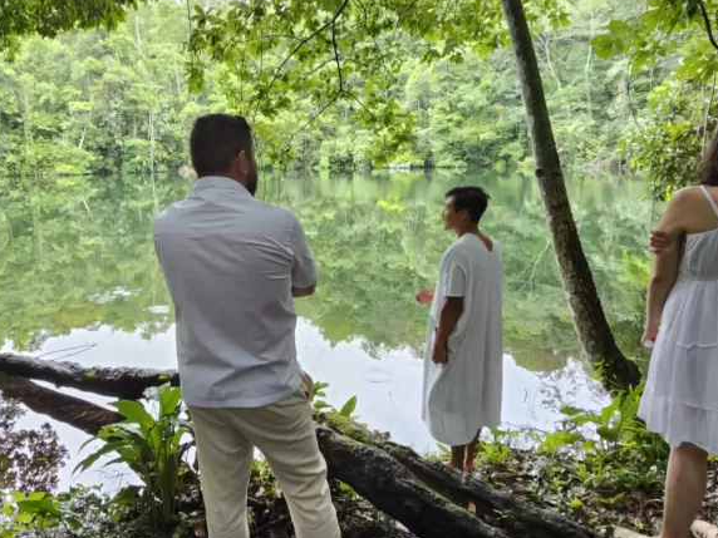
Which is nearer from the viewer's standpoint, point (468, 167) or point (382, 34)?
point (382, 34)

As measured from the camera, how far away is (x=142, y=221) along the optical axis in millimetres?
17215

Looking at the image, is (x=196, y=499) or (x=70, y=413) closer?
(x=196, y=499)

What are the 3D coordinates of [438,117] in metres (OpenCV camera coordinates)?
(5.15, -10.61, 37.01)

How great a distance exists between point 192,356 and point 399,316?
6658 millimetres

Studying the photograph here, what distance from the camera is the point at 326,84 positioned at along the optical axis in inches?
167

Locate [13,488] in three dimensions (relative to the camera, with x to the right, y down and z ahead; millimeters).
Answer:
(-2254, 1441, 3019)

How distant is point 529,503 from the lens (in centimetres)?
214

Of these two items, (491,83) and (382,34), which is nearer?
(382,34)

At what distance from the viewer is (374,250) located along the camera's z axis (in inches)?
505

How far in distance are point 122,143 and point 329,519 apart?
40.4 meters

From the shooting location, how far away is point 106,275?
996cm

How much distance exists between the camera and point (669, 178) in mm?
5415

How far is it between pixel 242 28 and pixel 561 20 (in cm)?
277

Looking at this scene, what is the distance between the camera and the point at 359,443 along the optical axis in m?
2.16

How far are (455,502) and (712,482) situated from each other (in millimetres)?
1507

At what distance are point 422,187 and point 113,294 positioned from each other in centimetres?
2191

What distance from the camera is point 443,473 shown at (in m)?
2.24

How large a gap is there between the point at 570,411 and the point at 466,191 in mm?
1654

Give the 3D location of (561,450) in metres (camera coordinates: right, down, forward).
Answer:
(1.21, 1.13, 3.55)

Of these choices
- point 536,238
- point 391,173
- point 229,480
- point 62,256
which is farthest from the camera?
point 391,173

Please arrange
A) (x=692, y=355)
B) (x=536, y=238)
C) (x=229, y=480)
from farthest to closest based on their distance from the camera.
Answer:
(x=536, y=238)
(x=692, y=355)
(x=229, y=480)

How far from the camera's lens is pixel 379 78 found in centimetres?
447
